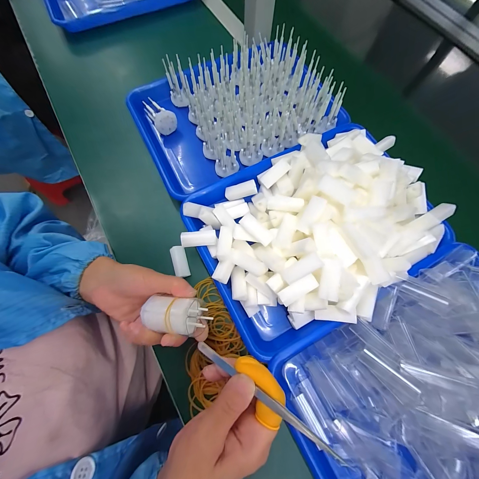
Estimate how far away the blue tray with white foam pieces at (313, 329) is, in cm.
27.9
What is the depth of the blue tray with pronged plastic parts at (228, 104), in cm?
36.4
